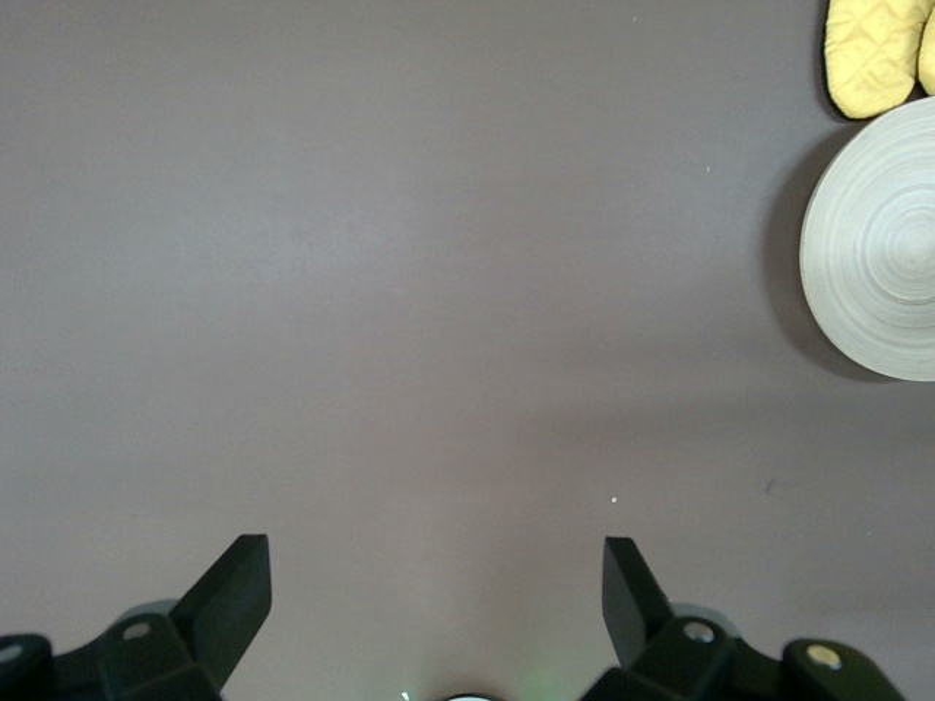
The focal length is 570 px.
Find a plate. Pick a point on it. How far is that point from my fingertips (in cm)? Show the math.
Where the fingertips would meet: at (436, 570), depth ≈ 16.4 cm
Plate: at (868, 232), depth ≈ 61.9 cm
Ahead = object depth - fingertip depth = 61.9 - 16.4 = 45.5 cm
Right of the fingertips ≈ 44.7 cm
Down from the fingertips ≈ -19.9 cm
Distance = sqrt(ahead^2 + right^2 + down^2) = sqrt(45.5^2 + 44.7^2 + (-19.9)^2) = 66.8 cm
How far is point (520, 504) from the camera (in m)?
0.675
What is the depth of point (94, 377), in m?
0.651
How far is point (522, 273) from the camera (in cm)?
63.7
